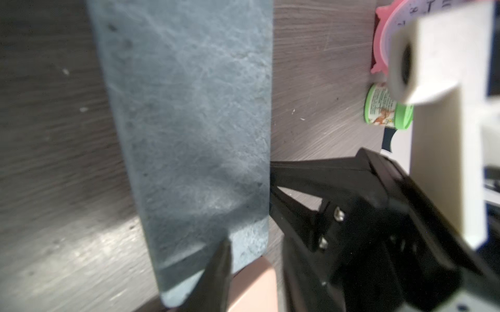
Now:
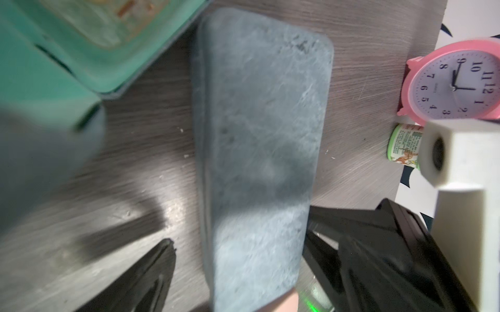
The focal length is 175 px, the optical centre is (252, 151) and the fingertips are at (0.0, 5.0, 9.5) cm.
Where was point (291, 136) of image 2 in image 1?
[226, 53]
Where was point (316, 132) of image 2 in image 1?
[262, 53]
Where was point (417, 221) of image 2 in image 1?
[394, 165]
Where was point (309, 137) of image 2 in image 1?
[254, 60]
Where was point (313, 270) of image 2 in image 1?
[285, 232]
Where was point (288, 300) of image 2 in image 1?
[263, 276]
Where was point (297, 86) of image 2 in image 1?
out of view
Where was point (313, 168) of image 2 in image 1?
[267, 105]
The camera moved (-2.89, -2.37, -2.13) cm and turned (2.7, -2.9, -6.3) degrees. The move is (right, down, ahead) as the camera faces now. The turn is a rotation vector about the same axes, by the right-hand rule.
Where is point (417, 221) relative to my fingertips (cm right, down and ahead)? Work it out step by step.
Same point in image 1: (394, 165)
Lens distortion: small, but non-square pixels can throw off triangulation
Depth by eye ≈ 12.7 cm
Right of the camera ≈ 12.0 cm
Down from the camera ≈ 4.8 cm
From the fingertips = (right, down, depth) − fingertips = (12.0, 4.8, 12.7) − (0.0, 5.0, 9.5) = (12.0, -0.2, 3.2) cm
Is that point where the fingertips would close? no
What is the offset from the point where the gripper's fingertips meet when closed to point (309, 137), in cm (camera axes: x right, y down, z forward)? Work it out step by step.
Same point in image 1: (254, 60)
Lens distortion: small
Corrected for the turn = (254, 60) rotated by (-2.7, 2.9, 6.3) degrees = (272, 71)
Disparity in y = 71 − 137 = -66 px
Pixels from centre = 71 − 151 = -80 px
Depth = (focal length × move down − pixels from centre × move ahead) / disparity = (175 × (-2.37) − (-80) × (-2.13)) / (-66) = (-414.75 − 170.4) / (-66) = -585.15 / (-66) = 8.9 cm
Right of the camera = (x − centre x) × depth / focal length = (309 − 252) × 8.9 / 175 = 2.9 cm
Down from the camera = (y − centre y) × depth / focal length = (137 − 151) × 8.9 / 175 = -0.7 cm
From the fingertips = (right, down, depth) − fingertips = (2.9, -0.7, 8.9) − (0.0, 5.0, 9.5) = (2.9, -5.7, -0.6) cm
Is that point where the fingertips would close? no
